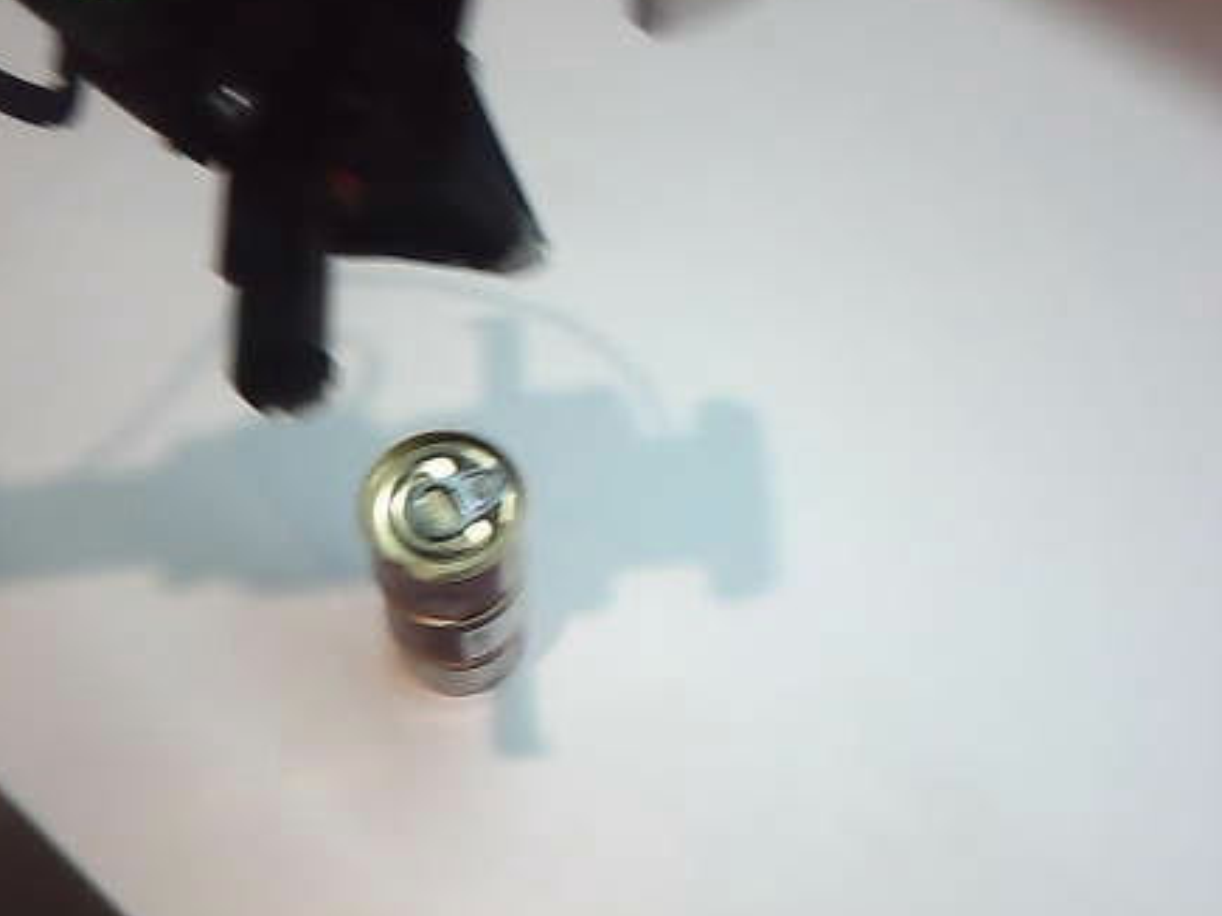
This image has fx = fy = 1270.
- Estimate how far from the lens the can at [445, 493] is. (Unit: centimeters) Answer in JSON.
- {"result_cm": 41.2}
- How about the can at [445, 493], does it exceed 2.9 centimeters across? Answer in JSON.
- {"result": true}
